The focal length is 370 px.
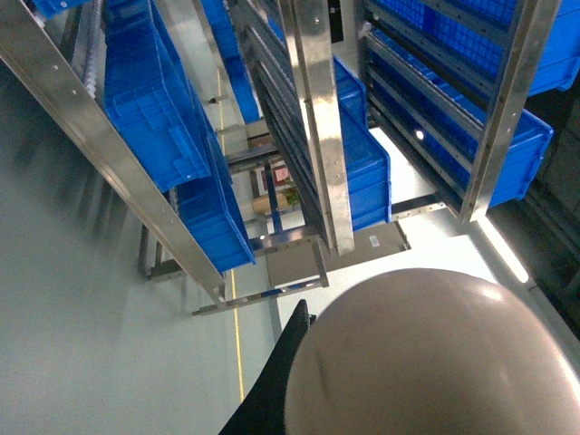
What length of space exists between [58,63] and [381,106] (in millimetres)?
1417

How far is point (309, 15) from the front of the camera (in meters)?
0.734

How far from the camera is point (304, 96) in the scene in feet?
2.893

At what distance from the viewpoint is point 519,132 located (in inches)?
45.87

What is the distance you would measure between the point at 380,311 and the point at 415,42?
1.445 meters

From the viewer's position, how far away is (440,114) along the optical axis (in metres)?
1.377

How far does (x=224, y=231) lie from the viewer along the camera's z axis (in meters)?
1.267

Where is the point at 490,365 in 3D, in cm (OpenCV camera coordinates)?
(3.5, 2.5, 6.5)

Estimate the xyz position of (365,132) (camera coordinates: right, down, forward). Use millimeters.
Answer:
(220, -308, 1193)

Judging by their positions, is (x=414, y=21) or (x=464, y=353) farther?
(x=414, y=21)

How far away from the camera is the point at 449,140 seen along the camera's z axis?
52.76 inches

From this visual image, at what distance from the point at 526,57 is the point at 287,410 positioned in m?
1.074

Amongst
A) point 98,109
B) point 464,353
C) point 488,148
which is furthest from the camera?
point 488,148

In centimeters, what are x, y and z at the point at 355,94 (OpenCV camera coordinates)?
(23.2, -53.5, 147.0)

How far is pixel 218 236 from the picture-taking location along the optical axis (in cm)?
128.0

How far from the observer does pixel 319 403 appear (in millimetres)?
72

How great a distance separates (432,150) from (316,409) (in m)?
1.589

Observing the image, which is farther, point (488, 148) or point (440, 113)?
point (440, 113)

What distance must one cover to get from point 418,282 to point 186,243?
118.9cm

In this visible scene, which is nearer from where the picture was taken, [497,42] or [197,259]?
[497,42]

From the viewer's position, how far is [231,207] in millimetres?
1631

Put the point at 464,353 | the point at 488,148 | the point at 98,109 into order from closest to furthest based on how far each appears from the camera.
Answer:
the point at 464,353 → the point at 98,109 → the point at 488,148

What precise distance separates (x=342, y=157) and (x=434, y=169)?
25.64 inches
